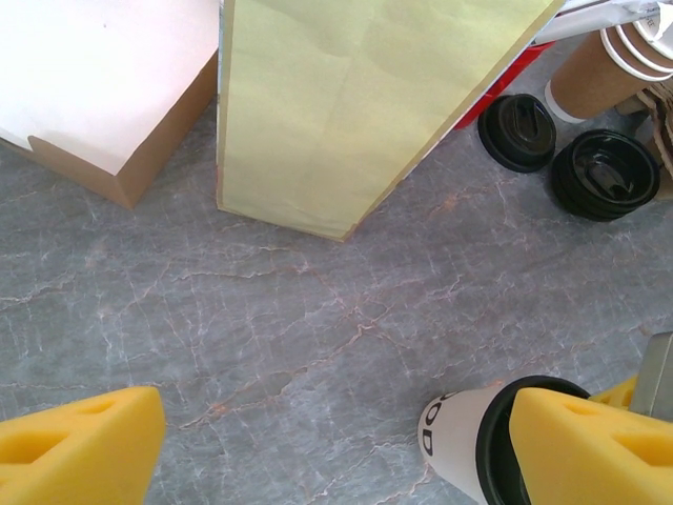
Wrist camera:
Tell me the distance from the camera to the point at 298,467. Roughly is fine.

30 cm.

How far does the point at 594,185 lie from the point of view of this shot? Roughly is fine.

41 cm.

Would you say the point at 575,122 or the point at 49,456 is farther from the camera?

The point at 575,122.

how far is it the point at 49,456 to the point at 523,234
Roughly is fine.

42 cm.

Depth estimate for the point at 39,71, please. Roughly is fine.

30 cm.

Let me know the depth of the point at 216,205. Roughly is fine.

34 cm.

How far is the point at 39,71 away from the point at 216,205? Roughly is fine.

16 cm.

